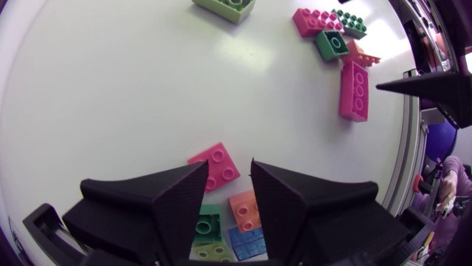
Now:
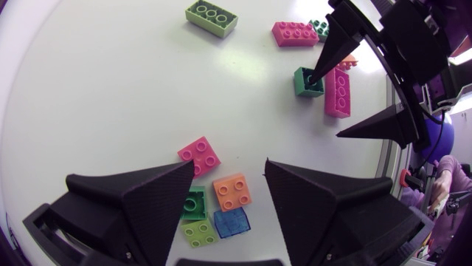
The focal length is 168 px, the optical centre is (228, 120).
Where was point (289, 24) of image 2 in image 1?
[313, 11]
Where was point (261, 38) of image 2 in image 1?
[281, 25]
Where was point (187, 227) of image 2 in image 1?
[201, 250]
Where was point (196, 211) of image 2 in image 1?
[211, 234]
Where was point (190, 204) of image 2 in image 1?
[204, 226]
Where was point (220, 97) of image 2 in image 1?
[236, 97]
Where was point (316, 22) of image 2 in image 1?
[340, 12]
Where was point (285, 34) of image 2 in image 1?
[309, 23]
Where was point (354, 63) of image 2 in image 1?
[377, 60]
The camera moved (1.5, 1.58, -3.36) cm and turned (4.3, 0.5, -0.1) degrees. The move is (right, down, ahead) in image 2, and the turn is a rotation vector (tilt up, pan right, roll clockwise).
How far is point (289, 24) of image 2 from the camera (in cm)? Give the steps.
In image 1: (313, 11)
Lens distortion: too large to triangulate
Estimated depth ≈ 19.0 cm
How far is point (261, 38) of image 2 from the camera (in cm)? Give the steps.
In image 1: (281, 25)
Lens distortion: too large to triangulate
Estimated depth ≈ 20.5 cm
